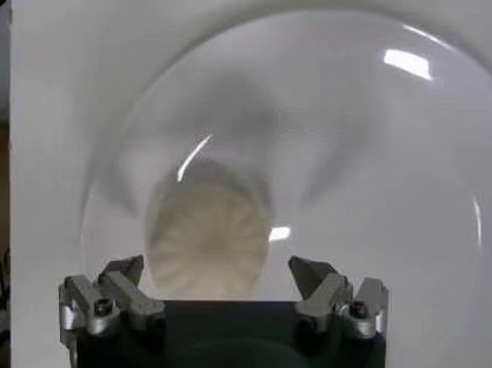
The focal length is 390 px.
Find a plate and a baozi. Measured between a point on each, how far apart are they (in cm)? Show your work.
Plate: pixel (384, 166), depth ≈ 27.3 cm
Baozi: pixel (207, 236), depth ≈ 27.3 cm
Gap across the image ≈ 13.4 cm
Depth gap = 27.3 - 27.3 = 0.0 cm
Distance = √(gap across the image² + depth gap²) = √(13.4² + 0.0²) = 13.4 cm
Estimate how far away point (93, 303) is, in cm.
14.9
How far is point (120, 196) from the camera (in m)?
0.260
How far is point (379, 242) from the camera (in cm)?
27.8
